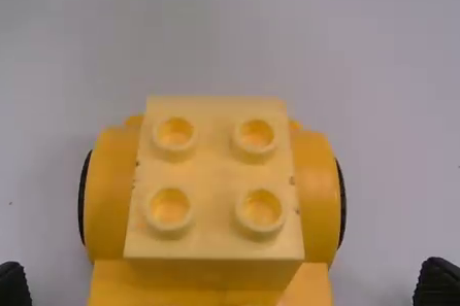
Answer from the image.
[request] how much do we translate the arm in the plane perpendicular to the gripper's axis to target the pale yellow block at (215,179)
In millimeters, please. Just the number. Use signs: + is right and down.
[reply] -2, -30
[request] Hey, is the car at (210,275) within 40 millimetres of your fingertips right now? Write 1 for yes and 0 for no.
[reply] 1
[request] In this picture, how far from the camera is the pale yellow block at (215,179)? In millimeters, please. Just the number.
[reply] 80
